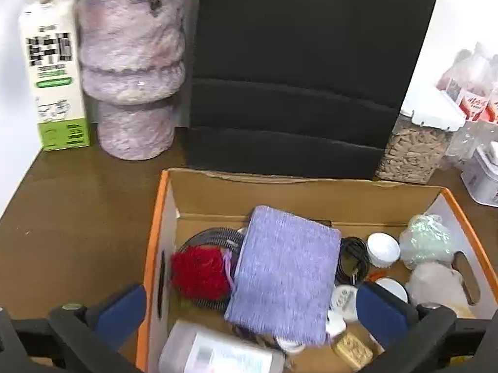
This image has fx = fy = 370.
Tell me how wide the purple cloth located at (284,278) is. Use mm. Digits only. 94
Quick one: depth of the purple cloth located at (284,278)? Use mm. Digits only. 330
